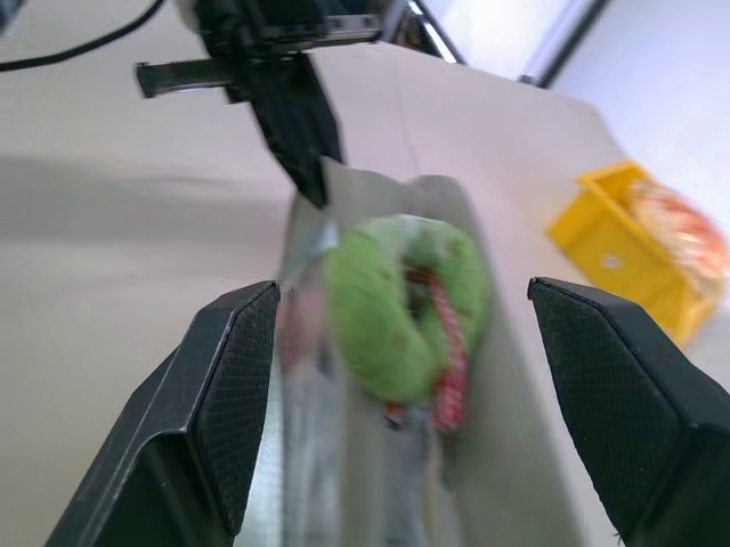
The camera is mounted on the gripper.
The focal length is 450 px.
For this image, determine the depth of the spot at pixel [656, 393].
roughly 6.2 centimeters
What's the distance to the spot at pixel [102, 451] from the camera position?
roughly 5.8 centimeters
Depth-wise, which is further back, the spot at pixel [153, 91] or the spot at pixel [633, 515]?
the spot at pixel [153, 91]
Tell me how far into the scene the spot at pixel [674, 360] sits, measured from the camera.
roughly 6.5 centimeters
